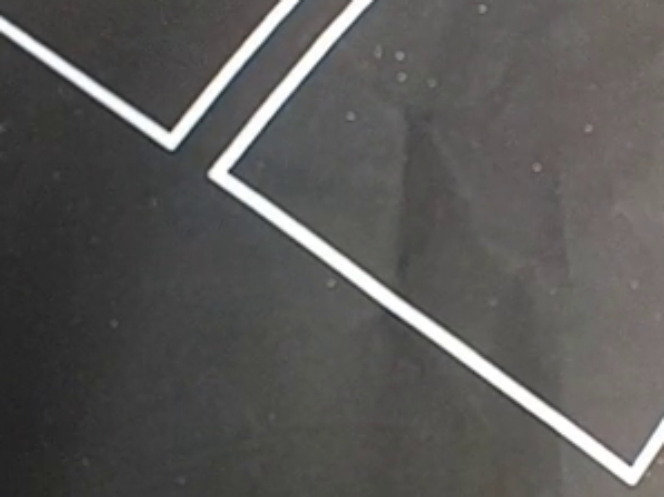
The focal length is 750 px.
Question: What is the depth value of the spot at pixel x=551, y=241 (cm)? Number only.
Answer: 9.7

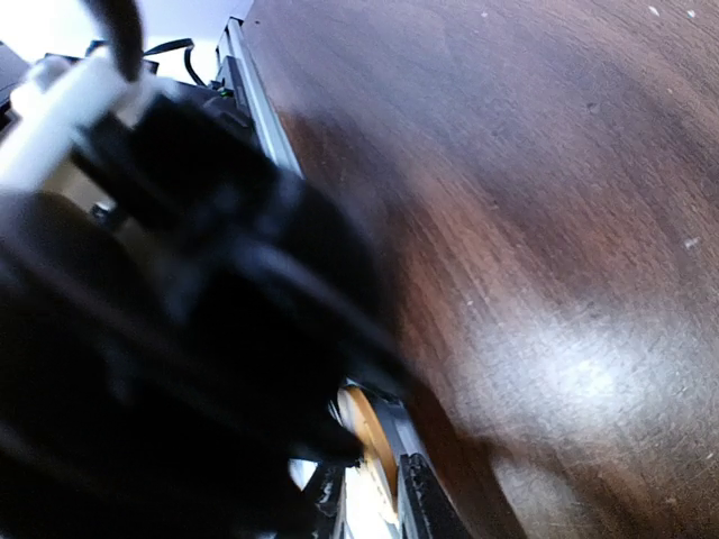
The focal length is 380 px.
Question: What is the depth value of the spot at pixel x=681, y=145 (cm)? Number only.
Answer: 5.8

